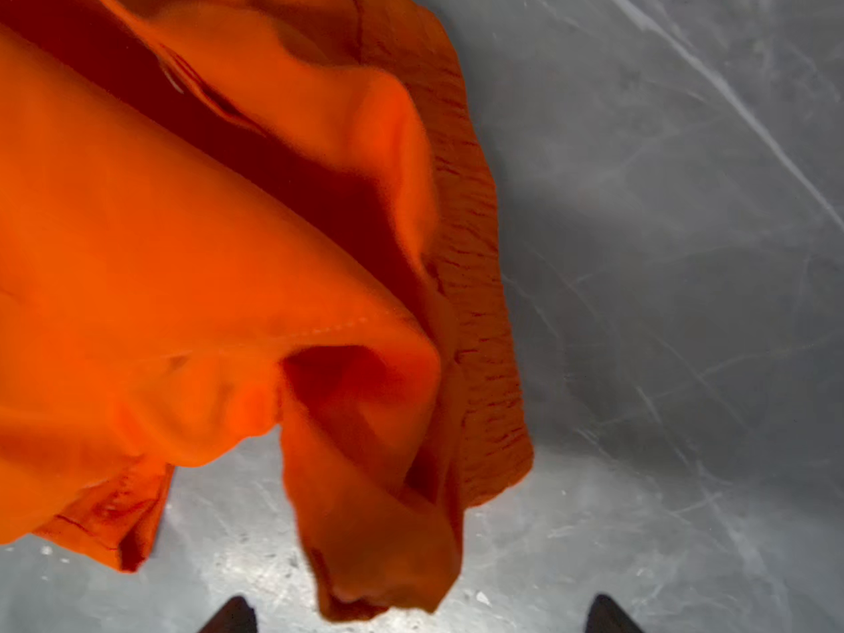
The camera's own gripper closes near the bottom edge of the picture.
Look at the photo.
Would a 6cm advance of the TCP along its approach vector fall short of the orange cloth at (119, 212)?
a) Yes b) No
b
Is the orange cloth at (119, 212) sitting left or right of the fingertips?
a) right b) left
b
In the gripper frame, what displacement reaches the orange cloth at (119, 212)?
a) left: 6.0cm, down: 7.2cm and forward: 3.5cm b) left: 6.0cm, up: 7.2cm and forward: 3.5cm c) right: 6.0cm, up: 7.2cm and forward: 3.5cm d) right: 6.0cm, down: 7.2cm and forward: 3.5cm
b
